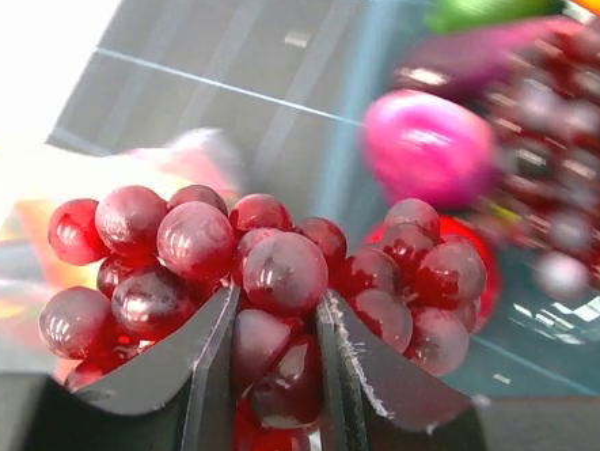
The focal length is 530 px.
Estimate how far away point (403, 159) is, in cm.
28.6
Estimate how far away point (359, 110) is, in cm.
32.9
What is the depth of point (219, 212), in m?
0.14
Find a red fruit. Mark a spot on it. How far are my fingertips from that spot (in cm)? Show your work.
Where the fingertips would meet: pixel (277, 300), depth ≈ 14.9 cm
Red fruit: pixel (75, 242), depth ≈ 15.3 cm
Forward = object depth − fingertip depth = 15.3 − 14.9 = 0.4 cm
Right of the fingertips ≈ -5.8 cm
Down from the fingertips ≈ -1.6 cm
Straight-line distance = √(forward² + right² + down²) = √(0.4² + (-5.8)² + (-1.6)²) = 6.0 cm
